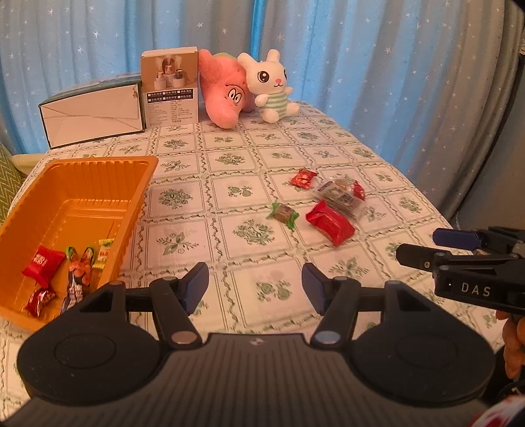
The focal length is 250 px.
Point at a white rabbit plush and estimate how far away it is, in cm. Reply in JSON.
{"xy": [265, 76], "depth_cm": 51.4}
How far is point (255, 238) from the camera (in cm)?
31.4
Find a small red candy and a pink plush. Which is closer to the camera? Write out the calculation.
Small red candy: at (332, 224), depth ≈ 30.8 cm
Pink plush: at (226, 95), depth ≈ 53.6 cm
Compare the depths: 30.8 < 53.6
Closer to the camera: small red candy
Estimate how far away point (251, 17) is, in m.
0.572
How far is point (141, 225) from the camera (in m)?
0.312
